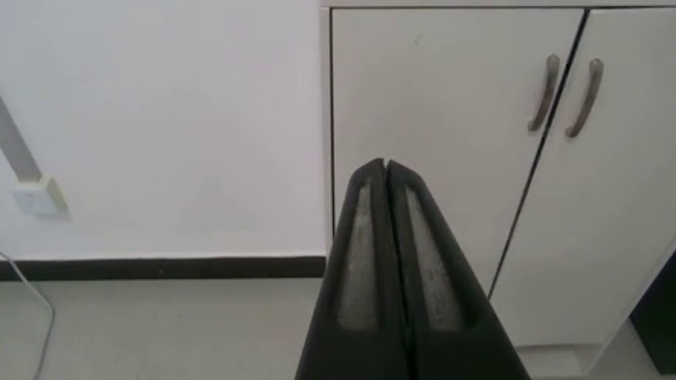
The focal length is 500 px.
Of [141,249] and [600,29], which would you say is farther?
[141,249]

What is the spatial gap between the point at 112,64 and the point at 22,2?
131 millimetres

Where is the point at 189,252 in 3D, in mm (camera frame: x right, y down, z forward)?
(-303, 128, 1025)

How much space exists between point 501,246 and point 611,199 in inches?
5.59

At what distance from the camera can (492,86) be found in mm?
480

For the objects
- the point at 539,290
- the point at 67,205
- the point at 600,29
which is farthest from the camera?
the point at 67,205

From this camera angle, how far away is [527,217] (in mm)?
613

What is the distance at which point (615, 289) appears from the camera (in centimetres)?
72.8

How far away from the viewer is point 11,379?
3.008 ft

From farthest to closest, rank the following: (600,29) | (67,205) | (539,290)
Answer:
(67,205)
(539,290)
(600,29)

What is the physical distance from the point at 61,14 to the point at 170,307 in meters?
0.584

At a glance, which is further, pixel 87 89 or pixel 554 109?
pixel 87 89

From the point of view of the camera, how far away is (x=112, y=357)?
947 millimetres

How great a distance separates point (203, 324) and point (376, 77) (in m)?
0.718

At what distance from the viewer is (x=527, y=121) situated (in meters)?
0.511

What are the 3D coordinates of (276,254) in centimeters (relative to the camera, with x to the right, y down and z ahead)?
(-12.7, 13.3, 103.4)

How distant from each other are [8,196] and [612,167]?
97.6 cm

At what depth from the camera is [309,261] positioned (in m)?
1.049

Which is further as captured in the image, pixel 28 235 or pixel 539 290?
pixel 28 235

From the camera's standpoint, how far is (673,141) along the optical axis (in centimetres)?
53.9

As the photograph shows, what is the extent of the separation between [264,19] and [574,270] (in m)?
0.557

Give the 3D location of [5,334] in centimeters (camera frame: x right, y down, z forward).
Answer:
(-65.4, 28.5, 98.0)

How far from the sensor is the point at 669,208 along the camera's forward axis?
61.3 cm
